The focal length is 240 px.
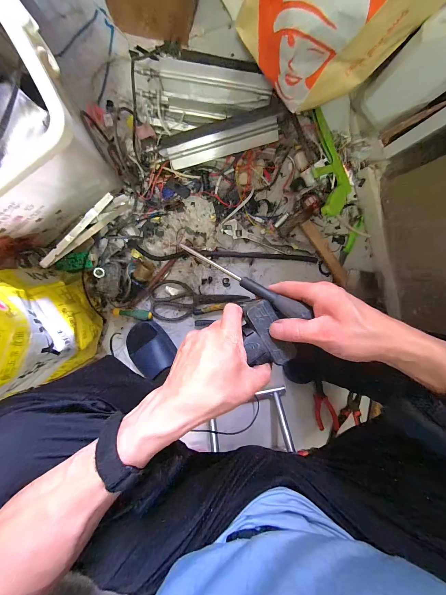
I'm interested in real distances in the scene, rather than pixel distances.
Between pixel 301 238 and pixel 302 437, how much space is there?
57.5cm

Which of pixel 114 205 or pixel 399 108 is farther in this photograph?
pixel 114 205

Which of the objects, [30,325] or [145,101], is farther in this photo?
[145,101]

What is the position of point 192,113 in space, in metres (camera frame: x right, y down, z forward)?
(-0.071, -0.422, 0.560)

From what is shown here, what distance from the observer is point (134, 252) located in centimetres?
63.7

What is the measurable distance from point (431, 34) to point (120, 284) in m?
0.738

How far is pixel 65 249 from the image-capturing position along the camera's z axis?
21.09 inches

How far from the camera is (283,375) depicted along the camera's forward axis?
0.724 metres

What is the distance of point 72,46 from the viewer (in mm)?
585

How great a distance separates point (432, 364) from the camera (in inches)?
8.85

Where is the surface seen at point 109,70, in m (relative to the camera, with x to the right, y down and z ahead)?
(-0.270, -0.542, 0.585)

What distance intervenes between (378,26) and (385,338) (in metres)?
0.457

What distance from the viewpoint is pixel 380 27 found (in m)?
0.358

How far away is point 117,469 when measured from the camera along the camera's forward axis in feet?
0.712

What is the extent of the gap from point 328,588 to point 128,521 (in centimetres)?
25.2

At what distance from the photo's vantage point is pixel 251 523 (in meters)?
0.314

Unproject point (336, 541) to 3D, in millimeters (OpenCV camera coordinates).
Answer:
(125, 268, 270)

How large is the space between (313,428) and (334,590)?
603 millimetres

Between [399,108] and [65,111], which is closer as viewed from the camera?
[65,111]

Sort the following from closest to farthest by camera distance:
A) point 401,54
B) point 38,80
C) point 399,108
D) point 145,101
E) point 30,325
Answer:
point 38,80 → point 30,325 → point 401,54 → point 399,108 → point 145,101

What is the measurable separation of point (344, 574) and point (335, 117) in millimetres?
864

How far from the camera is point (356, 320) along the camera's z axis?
233mm

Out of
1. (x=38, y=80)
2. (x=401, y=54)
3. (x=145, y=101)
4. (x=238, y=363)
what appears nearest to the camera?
(x=238, y=363)
